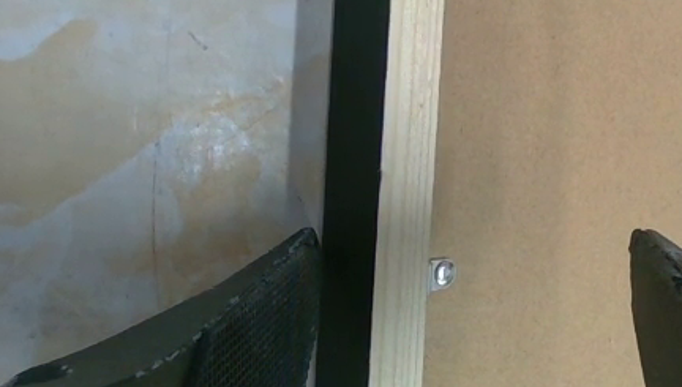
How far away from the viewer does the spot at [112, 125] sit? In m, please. 0.132
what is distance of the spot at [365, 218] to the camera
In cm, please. 15.3
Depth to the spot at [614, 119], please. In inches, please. 8.3
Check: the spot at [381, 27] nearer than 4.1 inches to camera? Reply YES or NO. NO
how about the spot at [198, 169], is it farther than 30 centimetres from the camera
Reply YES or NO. NO
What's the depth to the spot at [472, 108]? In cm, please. 17.6
